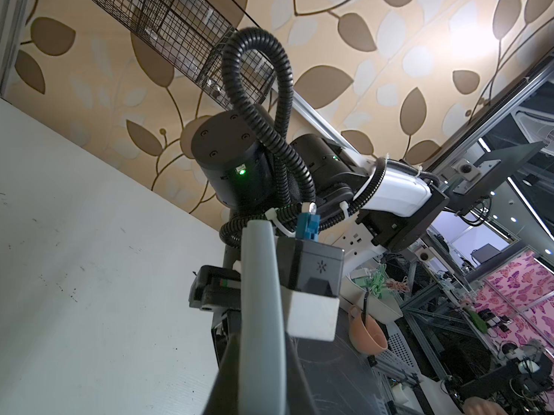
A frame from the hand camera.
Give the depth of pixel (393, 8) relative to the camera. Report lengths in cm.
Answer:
56.8
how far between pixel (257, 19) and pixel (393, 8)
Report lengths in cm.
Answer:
30.3
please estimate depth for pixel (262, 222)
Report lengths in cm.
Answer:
8.9
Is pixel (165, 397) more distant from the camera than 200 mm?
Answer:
yep
